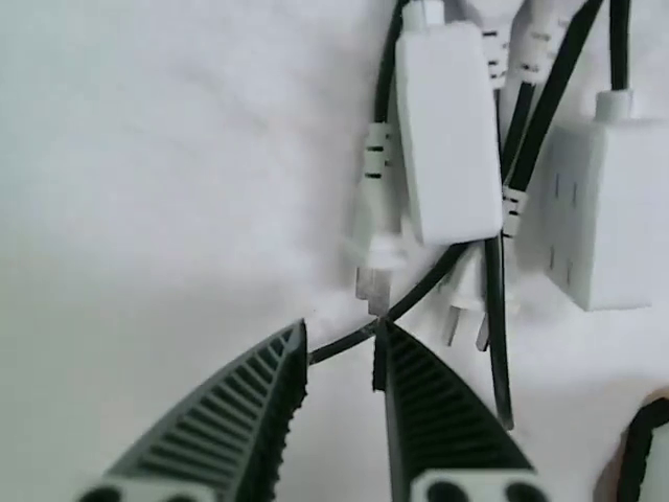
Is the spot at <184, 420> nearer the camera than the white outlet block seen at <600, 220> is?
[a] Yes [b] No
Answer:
a
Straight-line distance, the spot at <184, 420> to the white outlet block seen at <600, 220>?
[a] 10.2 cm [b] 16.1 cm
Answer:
a
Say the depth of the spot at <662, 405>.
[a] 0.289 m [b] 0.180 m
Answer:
b
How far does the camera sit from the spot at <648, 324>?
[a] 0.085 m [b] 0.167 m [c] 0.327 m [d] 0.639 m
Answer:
b
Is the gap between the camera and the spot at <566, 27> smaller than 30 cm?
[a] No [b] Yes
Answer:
b
